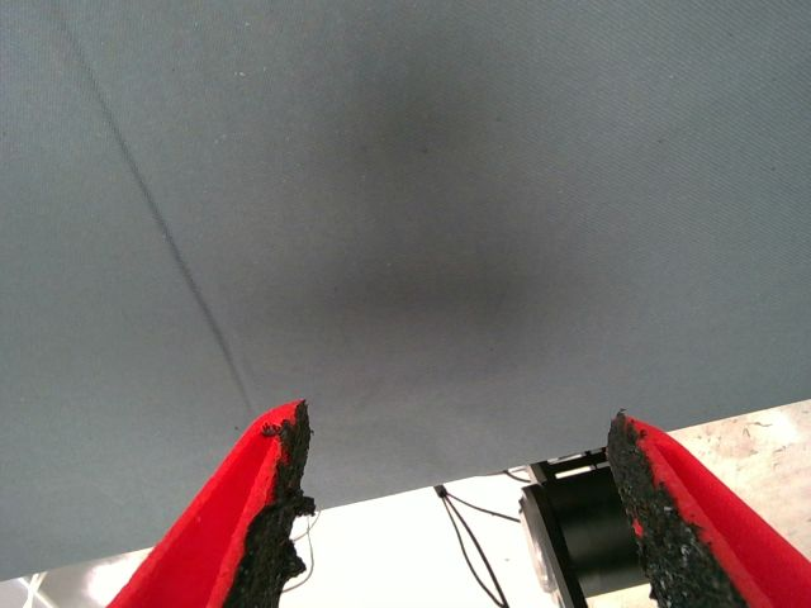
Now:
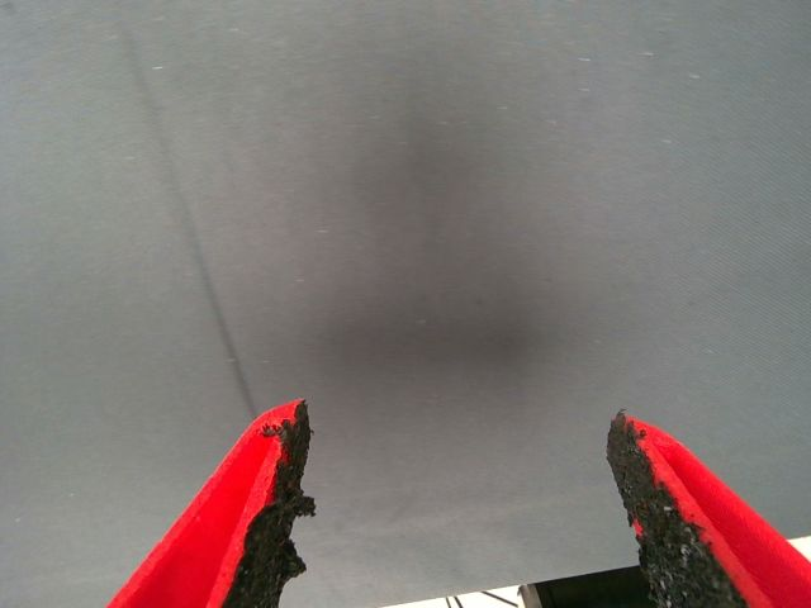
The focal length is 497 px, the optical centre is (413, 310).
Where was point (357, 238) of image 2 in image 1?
[280, 81]
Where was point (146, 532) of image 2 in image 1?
[108, 435]
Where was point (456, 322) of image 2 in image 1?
[402, 176]
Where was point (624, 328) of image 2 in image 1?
[587, 175]
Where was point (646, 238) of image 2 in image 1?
[605, 63]
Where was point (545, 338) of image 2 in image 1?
[502, 191]
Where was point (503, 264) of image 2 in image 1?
[447, 103]
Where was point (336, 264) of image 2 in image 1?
[261, 113]
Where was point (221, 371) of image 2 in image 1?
[154, 250]
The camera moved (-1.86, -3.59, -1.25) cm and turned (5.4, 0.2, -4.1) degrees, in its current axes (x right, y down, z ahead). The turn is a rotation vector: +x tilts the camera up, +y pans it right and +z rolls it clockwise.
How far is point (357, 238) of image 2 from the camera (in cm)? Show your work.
In image 1: (280, 81)
Lens distortion: small
Corrected for the turn = (280, 81) rotated by (-5.4, -0.2, 4.1) degrees = (298, 127)
Shift in y = 127 - 238 = -111 px
Pixels from centre = 127 - 310 = -183 px
Depth = (focal length * move down - pixels from centre * move ahead) / shift = (497 * (-3.59) - (-183) * (-1.25)) / (-111) = (-1784.23 - 228.75) / (-111) = -2012.98 / (-111) = 18.1 cm
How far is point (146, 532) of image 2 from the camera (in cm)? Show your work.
In image 1: (108, 435)
Lens distortion: small
Corrected for the turn = (108, 435) rotated by (-5.4, -0.2, 4.1) degrees = (87, 463)
Shift in y = 463 - 532 = -69 px
Pixels from centre = 463 - 310 = 153 px
Depth = (focal length * move down - pixels from centre * move ahead) / shift = (497 * (-3.59) - 153 * (-1.25)) / (-69) = (-1784.23 - (-191.25)) / (-69) = -1592.98 / (-69) = 23.1 cm
